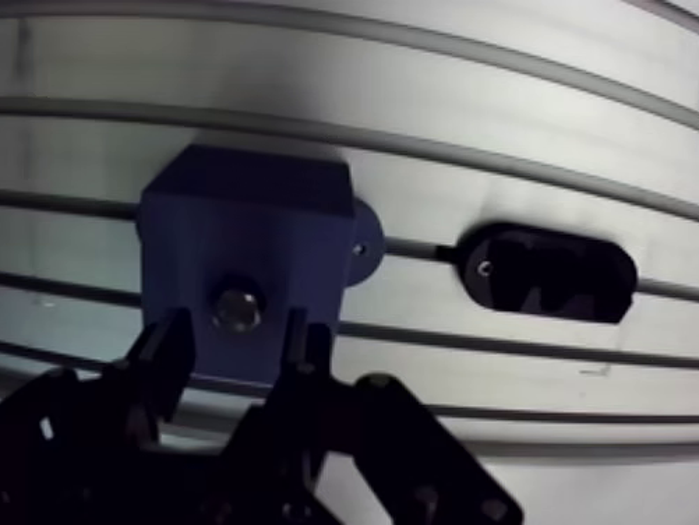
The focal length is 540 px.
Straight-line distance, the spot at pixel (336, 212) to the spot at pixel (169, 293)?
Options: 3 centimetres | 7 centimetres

7 centimetres

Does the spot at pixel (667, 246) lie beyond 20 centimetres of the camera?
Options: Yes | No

Yes

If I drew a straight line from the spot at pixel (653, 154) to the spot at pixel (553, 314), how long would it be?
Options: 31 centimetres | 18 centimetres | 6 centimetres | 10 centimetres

10 centimetres

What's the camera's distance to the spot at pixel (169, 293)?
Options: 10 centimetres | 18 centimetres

18 centimetres

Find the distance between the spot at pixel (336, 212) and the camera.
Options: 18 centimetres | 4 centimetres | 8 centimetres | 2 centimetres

18 centimetres

